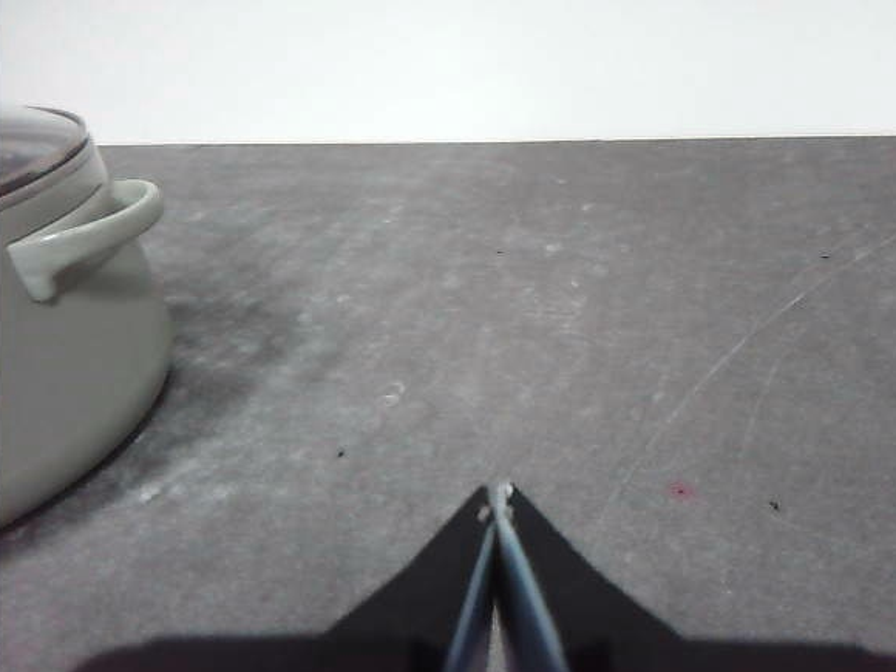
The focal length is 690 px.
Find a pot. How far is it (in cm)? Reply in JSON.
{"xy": [61, 323], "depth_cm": 28.4}
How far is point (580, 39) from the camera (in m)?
0.688
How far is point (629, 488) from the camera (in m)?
0.299
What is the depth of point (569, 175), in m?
0.647
